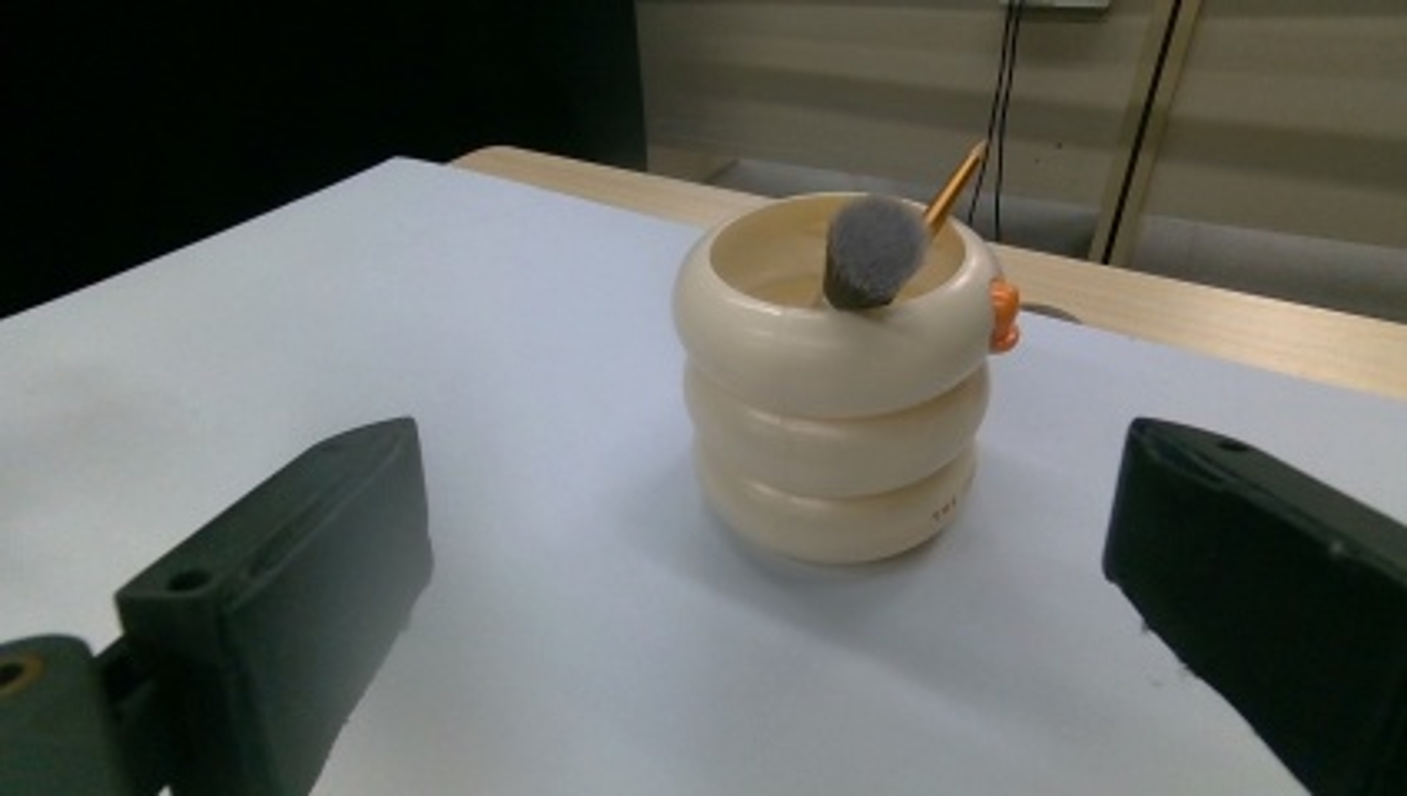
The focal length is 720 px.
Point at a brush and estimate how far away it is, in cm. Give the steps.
Location: (874, 247)
Endpoints: (857, 310), (888, 201)
Apparent size = sqrt((888 - 857)**2 + (310 - 201)**2) = 113 px
Physical size ~ 2.7 cm
Distance = focal length * physical size / apparent size = 720 * 2.7 / 113 = 17.2 cm
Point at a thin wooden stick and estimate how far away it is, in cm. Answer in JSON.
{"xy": [957, 184], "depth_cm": 22.6}
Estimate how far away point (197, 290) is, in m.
0.470
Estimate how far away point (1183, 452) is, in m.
0.079
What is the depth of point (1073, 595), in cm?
23.0
